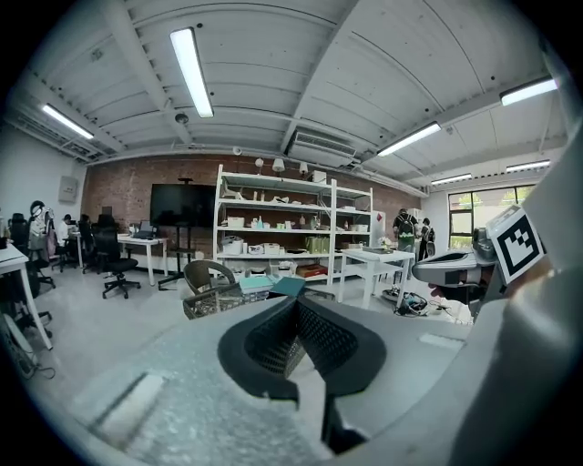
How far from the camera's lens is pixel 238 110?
1.458m

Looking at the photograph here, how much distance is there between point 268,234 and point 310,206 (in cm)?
100.7

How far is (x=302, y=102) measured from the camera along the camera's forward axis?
1408 millimetres

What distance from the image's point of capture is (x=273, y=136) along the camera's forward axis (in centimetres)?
246.2

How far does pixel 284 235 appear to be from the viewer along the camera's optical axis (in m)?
2.795

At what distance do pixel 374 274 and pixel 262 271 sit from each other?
1673 millimetres

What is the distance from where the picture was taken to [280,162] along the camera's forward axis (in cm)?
218.2

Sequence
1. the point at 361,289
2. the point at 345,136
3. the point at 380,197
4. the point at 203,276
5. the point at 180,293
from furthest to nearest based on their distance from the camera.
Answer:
1. the point at 380,197
2. the point at 361,289
3. the point at 345,136
4. the point at 180,293
5. the point at 203,276

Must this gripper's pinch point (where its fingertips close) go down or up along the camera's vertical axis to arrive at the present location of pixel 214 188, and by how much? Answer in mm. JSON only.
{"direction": "up", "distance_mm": 719}

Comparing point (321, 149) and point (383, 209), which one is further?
point (383, 209)

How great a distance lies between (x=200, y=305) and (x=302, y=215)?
255.8 cm

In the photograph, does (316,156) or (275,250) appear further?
(316,156)

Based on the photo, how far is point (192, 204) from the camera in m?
1.908

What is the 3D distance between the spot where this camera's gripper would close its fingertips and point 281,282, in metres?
0.736

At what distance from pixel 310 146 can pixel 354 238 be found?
2306 millimetres

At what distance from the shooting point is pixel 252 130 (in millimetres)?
2233

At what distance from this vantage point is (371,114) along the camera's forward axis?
5.256 ft

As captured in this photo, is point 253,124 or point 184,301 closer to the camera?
point 184,301

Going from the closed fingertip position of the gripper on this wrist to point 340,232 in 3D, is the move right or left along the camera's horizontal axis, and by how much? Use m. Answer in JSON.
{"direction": "right", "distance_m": 0.857}

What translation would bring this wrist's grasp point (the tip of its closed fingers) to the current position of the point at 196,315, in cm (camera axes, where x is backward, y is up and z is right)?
(-36.3, -32.4, -43.4)

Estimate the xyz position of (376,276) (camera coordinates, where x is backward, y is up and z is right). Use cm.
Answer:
(-193.8, -74.3, 131.9)

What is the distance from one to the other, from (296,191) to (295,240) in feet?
3.407

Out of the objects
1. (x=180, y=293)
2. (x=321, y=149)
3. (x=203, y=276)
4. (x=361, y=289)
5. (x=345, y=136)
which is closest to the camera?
(x=203, y=276)

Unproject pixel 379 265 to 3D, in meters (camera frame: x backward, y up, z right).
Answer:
(-1.675, -0.489, 1.170)

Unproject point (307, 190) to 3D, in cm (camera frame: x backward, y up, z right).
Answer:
(-279.5, 81.2, 28.8)

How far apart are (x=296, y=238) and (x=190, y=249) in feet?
6.489

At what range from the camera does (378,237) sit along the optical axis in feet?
9.336
